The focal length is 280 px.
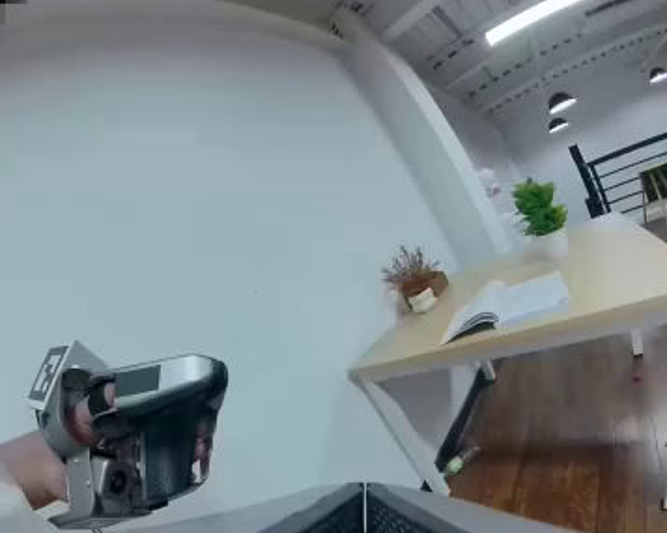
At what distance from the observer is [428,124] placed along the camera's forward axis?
6.271 feet

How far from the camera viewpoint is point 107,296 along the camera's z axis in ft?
1.98

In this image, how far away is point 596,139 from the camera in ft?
12.98

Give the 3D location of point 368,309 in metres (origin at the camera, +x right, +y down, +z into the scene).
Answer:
(0.144, 0.173, 1.146)

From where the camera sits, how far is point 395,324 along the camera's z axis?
3.833 ft

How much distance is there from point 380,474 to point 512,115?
6226mm

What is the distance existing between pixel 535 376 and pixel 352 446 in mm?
1246

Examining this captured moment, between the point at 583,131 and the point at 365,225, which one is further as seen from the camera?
the point at 583,131

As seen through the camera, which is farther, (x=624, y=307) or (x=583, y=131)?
(x=583, y=131)

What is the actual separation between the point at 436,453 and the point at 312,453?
2.425 feet

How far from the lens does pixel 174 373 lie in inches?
6.98

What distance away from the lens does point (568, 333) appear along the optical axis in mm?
457

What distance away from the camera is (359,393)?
0.93m

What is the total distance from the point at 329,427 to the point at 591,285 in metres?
0.84

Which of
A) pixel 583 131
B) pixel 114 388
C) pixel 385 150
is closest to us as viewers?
pixel 114 388

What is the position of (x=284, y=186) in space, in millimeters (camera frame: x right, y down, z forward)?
(-188, -313, 1127)

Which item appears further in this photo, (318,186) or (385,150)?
(385,150)

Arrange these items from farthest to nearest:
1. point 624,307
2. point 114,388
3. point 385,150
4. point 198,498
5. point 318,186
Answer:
point 385,150, point 318,186, point 198,498, point 624,307, point 114,388

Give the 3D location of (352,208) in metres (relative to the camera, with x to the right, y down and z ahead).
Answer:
(0.084, -0.271, 1.346)

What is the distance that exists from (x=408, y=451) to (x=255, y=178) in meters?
1.20

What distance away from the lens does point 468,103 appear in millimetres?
4770

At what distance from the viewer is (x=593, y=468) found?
59.7 centimetres

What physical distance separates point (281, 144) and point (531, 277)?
3.538 feet
